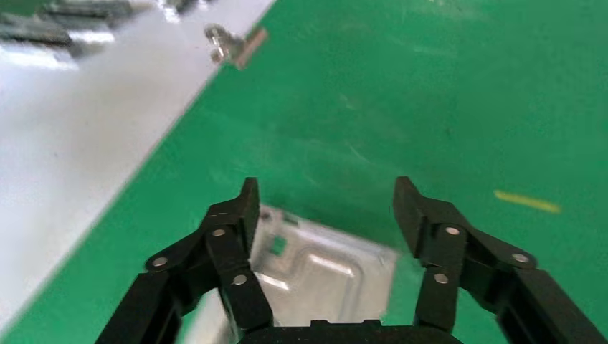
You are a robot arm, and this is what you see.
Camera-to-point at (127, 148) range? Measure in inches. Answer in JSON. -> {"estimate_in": 15.5}
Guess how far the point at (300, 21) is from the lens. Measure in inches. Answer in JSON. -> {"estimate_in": 15.6}
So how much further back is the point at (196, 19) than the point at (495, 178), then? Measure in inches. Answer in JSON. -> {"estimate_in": 10.6}
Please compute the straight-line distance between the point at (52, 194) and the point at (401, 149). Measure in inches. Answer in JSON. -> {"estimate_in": 15.4}
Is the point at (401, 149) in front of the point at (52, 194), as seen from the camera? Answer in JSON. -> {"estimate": true}
